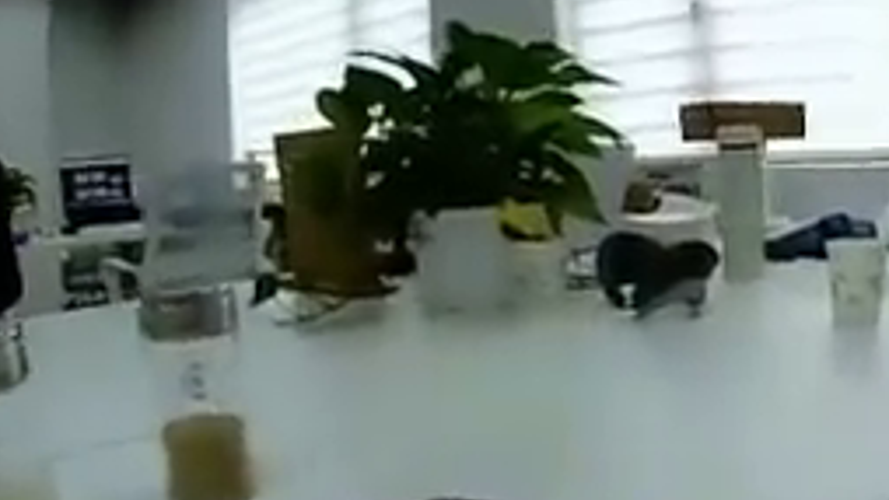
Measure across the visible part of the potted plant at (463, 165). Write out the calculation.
Real span ≈ 29.5 cm
Edge pixels: (364, 210), (585, 112)
Span in pixels = √((585 − 364)² + (210 − 112)²) = 242 px
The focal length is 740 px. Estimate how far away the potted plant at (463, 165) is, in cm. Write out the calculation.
Depth = focal length × real span ÷ span in pixels = 740 × 29.5 ÷ 242 = 90.2 cm
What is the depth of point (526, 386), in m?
0.591
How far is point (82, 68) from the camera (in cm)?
480.1
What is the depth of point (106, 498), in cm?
37.7
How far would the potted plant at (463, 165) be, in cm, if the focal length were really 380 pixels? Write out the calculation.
Depth = focal length × real span ÷ span in pixels = 380 × 29.5 ÷ 242 = 46.3 cm
